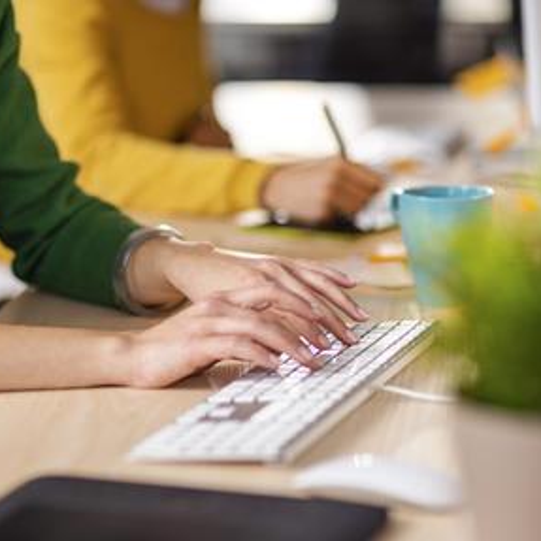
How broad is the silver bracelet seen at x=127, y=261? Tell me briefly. Something like 0.06 m.
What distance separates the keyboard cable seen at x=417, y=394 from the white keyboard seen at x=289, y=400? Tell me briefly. Estimated: 0.10 m.
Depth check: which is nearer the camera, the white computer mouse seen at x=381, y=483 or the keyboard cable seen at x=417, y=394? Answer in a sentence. It's the white computer mouse.
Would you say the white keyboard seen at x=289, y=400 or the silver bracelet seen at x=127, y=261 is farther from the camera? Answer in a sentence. It's the silver bracelet.
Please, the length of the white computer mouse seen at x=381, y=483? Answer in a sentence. I'd say 0.10 m.
